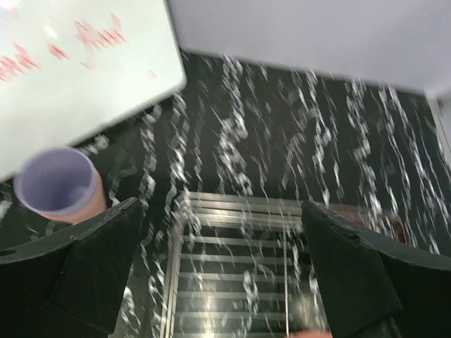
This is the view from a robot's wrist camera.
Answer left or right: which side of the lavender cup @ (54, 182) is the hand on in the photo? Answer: right
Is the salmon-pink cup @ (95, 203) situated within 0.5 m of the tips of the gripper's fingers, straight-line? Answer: yes
